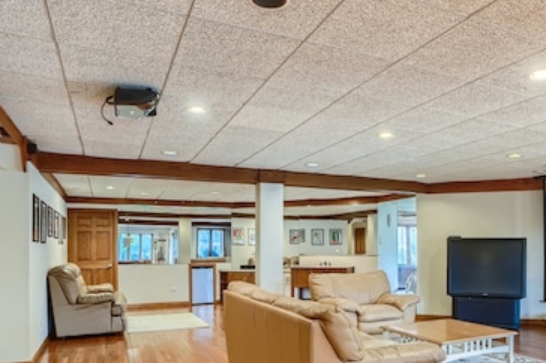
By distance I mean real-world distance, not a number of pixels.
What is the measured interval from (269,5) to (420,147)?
338 cm

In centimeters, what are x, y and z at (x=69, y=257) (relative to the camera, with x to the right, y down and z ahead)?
(-405, 160, 1019)

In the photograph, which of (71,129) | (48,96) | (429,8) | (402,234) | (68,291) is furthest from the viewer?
(402,234)

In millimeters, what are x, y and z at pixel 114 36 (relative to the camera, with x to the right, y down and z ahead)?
(-785, -726, 2663)

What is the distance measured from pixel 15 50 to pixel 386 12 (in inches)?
79.6

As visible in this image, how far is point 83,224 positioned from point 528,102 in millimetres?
9352

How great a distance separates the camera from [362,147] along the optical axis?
5262 millimetres

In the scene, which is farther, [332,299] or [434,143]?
[332,299]

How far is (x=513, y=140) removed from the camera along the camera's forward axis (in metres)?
4.61

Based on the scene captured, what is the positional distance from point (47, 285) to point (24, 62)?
469 centimetres

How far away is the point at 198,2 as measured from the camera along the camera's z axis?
88.7 inches

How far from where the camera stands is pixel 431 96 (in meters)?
3.38

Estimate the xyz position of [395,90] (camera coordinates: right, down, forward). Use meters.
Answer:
(0.87, -0.64, 3.30)

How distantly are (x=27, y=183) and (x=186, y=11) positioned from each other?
12.6 ft

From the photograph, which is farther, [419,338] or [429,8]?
[419,338]

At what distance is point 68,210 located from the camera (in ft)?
34.4

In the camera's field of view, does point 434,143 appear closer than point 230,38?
No

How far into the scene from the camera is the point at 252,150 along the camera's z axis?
5548 mm

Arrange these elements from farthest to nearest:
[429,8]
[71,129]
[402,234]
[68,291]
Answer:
[402,234]
[68,291]
[71,129]
[429,8]

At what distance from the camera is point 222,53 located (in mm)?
2809

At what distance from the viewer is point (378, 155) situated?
5.64m

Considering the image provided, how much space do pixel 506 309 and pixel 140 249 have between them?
513 inches

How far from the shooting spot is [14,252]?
207 inches
